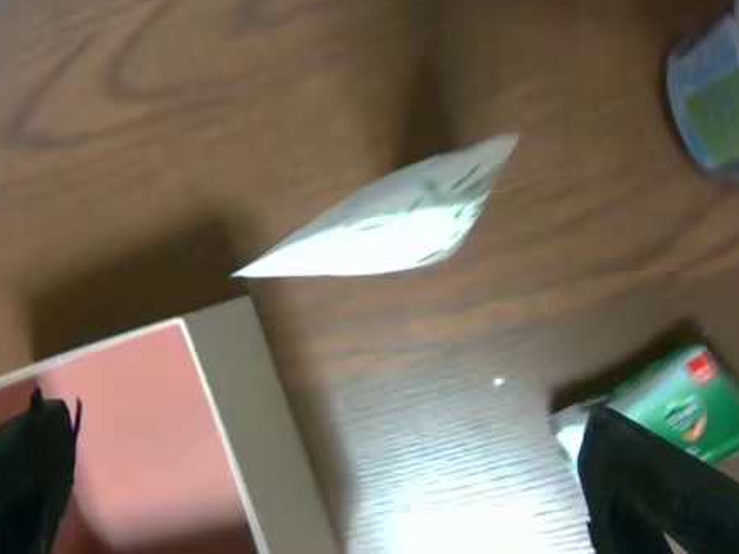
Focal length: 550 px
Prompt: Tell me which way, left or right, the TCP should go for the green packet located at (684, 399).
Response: right

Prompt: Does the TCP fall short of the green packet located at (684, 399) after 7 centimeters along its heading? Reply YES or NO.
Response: YES

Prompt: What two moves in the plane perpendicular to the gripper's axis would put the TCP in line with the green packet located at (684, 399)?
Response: right by 18.1 centimeters; down by 11.2 centimeters

